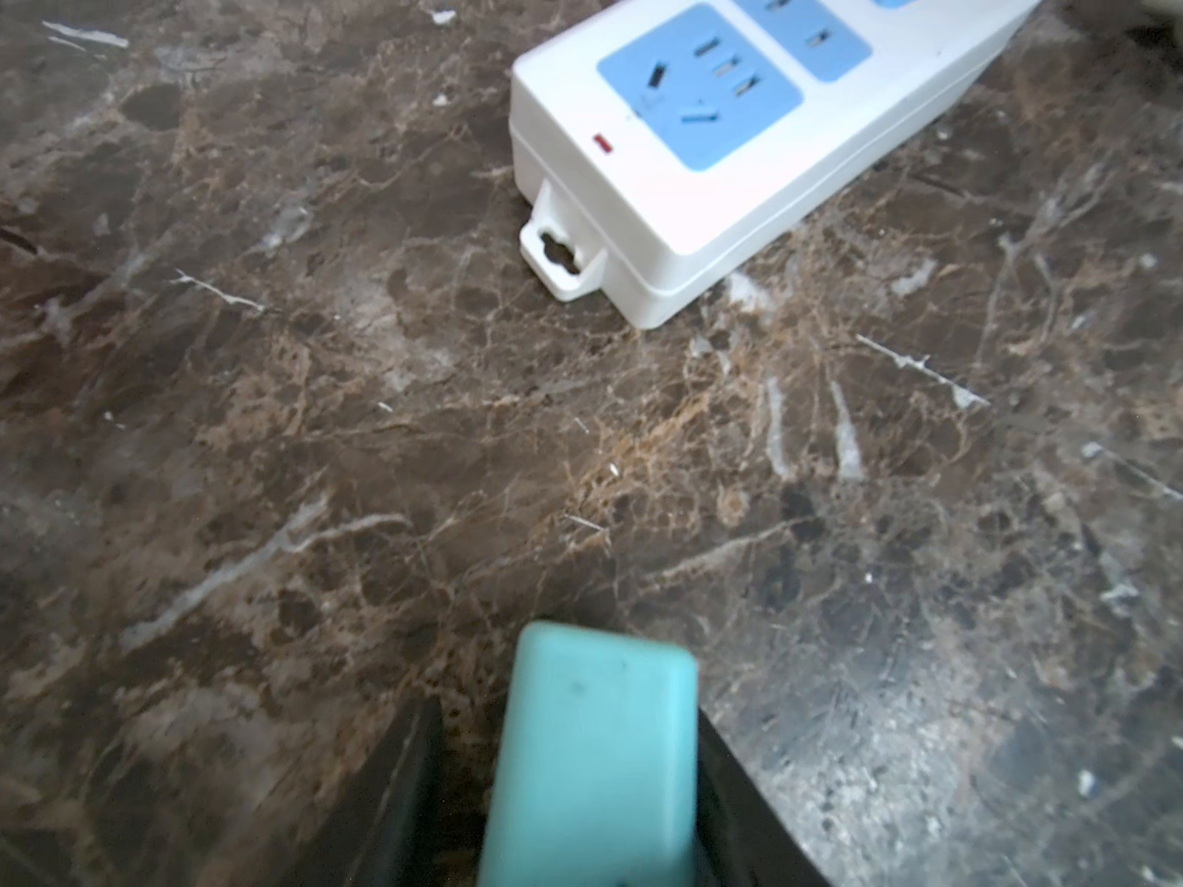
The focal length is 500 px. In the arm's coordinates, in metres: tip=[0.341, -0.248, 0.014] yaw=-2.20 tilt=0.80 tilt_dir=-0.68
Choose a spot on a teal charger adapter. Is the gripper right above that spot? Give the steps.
Teal charger adapter: at (594, 759)
Where the gripper would land: (549, 723)
Offset right in the image ~ 0.004 m
Offset up in the image ~ 0.001 m
Image right, in the arm's axes = (cos(yaw), sin(yaw)) = (cos(-2.20), sin(-2.20)) = (-0.589, -0.808)
Image up, in the arm's axes = (-sin(yaw), cos(yaw)) = (0.808, -0.589)
Move = offset right * image right + offset up * image up = 0.004 * (-0.589, -0.808) + 0.001 * (0.808, -0.589) = (-0.002, -0.004) m
Goal = tip + move = (0.341, -0.248) + (-0.002, -0.004) = (0.339, -0.252) m
Length of the move = sqrt((-0.002)**2 + (-0.004)**2) = 0.004 m
Lined up (within 0.02 m)? 0.004 < 0.02, so yes
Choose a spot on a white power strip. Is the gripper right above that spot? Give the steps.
White power strip: at (728, 137)
Where the gripper would land: (549, 723)
Offset right in the image ~ 0.037 m
Offset up in the image ~ 0.107 m
Image right, in the arm's axes = (cos(yaw), sin(yaw)) = (cos(-2.20), sin(-2.20)) = (-0.589, -0.808)
Image up, in the arm's axes = (-sin(yaw), cos(yaw)) = (0.808, -0.589)
Move = offset right * image right + offset up * image up = 0.037 * (-0.589, -0.808) + 0.107 * (0.808, -0.589) = (0.065, -0.093) m
Goal = tip + move = (0.341, -0.248) + (0.065, -0.093) = (0.406, -0.341) m
Length of the move = sqrt(0.065**2 + (-0.093)**2) = 0.113 m
Lined up (within 0.02 m)? 0.113 >= 0.02, so no
